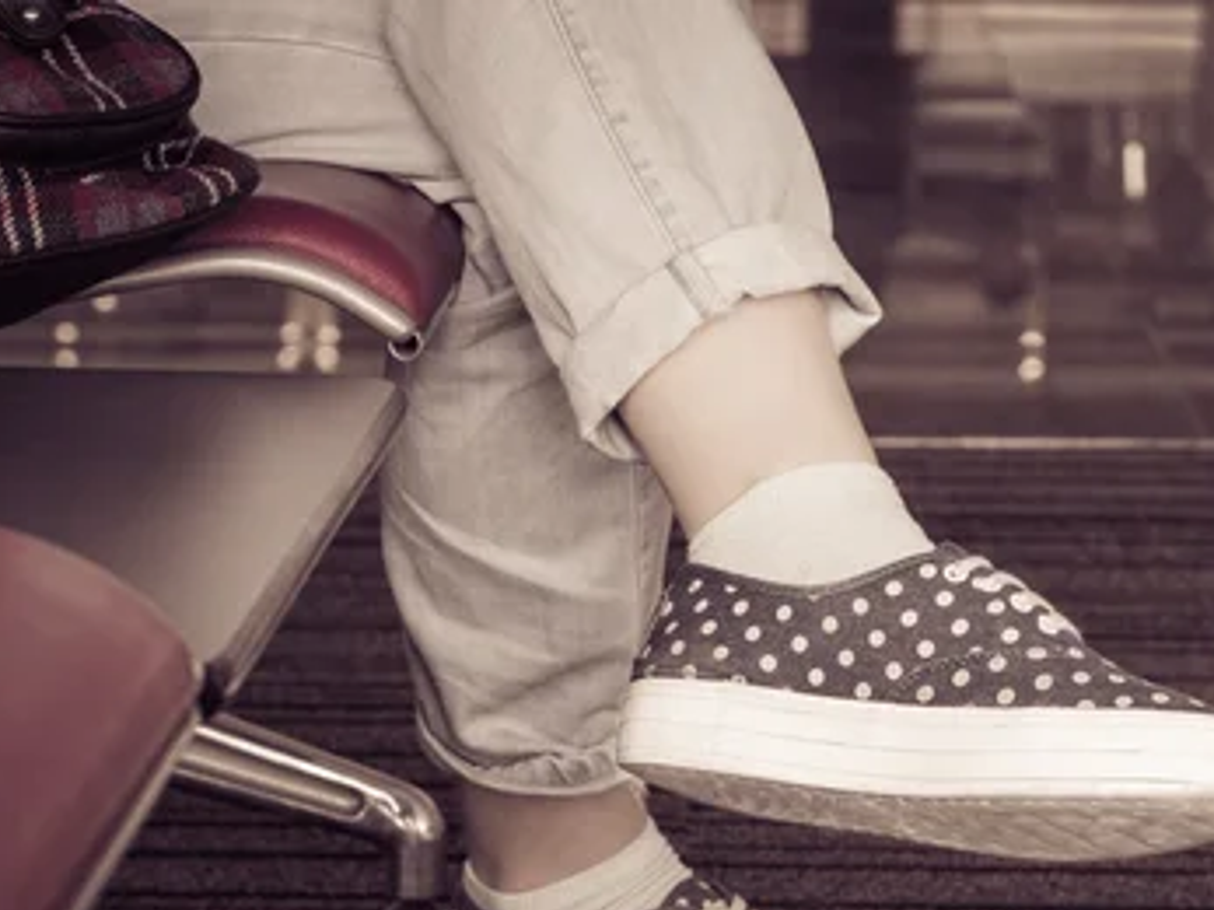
> the depth at the white rubber sole of sneaker near (x=956, y=771)? Answer in a sentence.
The distance from the camera to the white rubber sole of sneaker near (x=956, y=771) comes out to 1.67 m.
> Let me know the depth of the polka dot sneaker near (x=928, y=715). Answer in a sentence.
The estimated depth of the polka dot sneaker near (x=928, y=715) from the camera is 1.69 m.
> Using depth, how far is the white rubber sole of sneaker near (x=956, y=771) from the rolled-up jean cuff near (x=701, y=306)? Answer in a sentence.
The actual distance between the white rubber sole of sneaker near (x=956, y=771) and the rolled-up jean cuff near (x=701, y=306) is close to 0.22 m.
